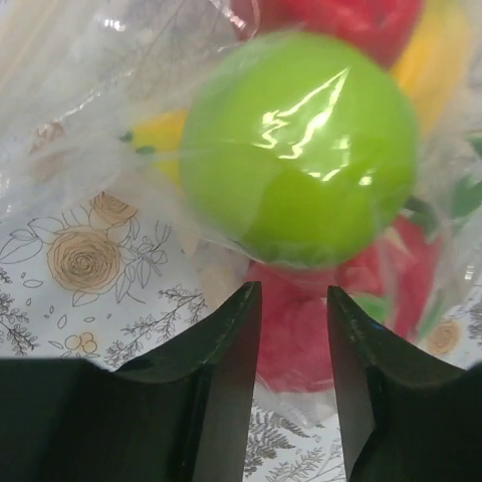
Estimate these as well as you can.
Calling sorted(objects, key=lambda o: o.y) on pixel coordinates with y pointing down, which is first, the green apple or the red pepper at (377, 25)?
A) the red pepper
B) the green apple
A
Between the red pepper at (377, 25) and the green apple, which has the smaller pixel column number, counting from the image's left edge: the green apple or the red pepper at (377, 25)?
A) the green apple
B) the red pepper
A
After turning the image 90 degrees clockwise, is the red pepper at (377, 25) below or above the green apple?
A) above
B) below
B
